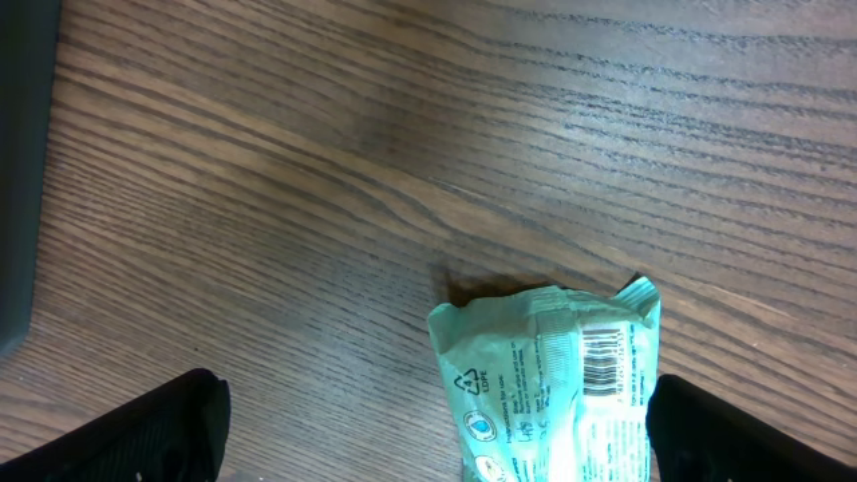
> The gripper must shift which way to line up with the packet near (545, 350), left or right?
Confirmed: right.
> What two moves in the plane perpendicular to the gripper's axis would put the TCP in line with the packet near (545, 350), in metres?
It's 0.041 m right and 0.029 m down.
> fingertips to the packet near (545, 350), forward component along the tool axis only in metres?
0.050 m in the pointing direction.
